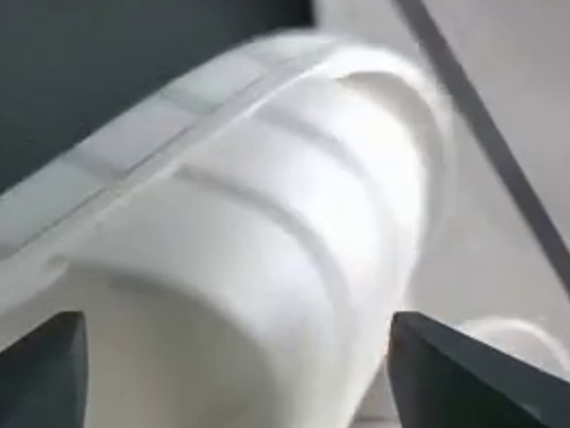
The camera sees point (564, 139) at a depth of 1.910 m.
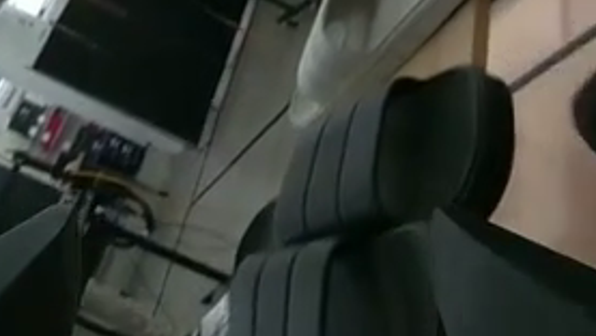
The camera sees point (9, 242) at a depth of 0.085 m.
